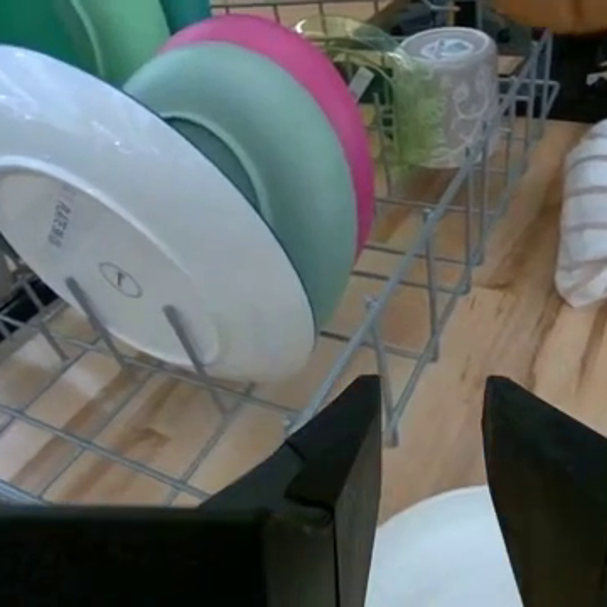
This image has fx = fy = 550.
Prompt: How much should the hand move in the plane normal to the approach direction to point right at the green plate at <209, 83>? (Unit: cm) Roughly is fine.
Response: 9 cm left; 7 cm up.

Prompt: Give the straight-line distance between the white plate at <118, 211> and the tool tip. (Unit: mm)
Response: 180 mm.

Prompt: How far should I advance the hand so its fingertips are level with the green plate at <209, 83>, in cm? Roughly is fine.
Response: 20 cm.

